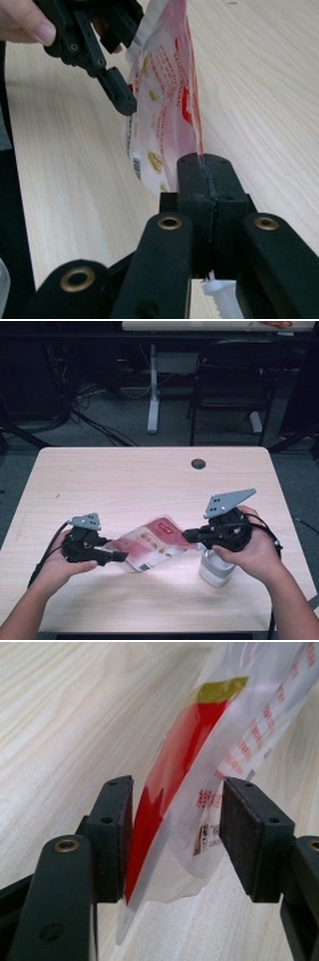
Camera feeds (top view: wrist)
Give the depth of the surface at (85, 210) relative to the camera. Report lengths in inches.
11.8
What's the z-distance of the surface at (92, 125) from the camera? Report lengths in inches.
14.2
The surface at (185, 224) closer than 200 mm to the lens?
yes
